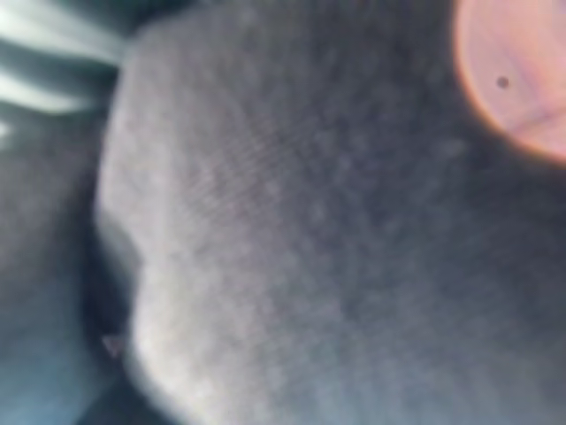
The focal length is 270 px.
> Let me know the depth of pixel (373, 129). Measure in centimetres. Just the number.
4.3
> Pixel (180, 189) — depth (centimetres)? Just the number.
4.8
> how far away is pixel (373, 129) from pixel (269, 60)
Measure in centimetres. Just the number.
2.1
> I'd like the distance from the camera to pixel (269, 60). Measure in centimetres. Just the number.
4.5
